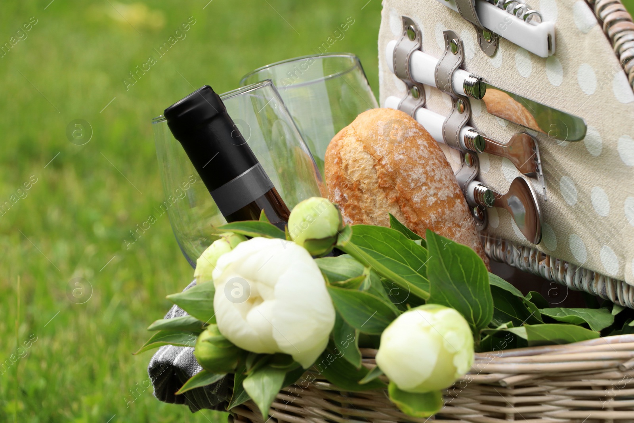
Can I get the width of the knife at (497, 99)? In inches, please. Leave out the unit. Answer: 0.9
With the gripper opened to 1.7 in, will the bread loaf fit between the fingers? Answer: No.
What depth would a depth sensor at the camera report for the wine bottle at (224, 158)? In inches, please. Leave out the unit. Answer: 28.1
